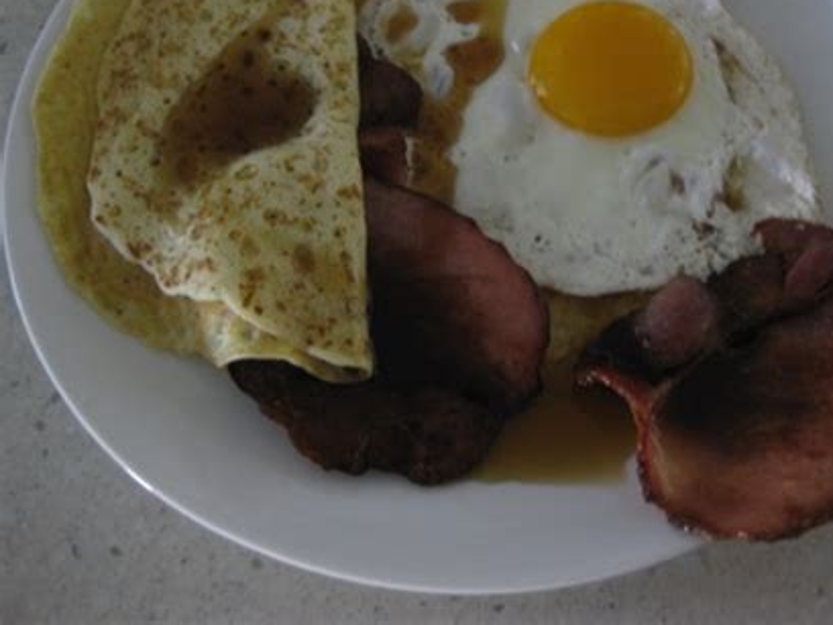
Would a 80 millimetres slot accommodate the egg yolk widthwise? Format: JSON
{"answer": true}
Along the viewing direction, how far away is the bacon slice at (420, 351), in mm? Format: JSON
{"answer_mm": 450}
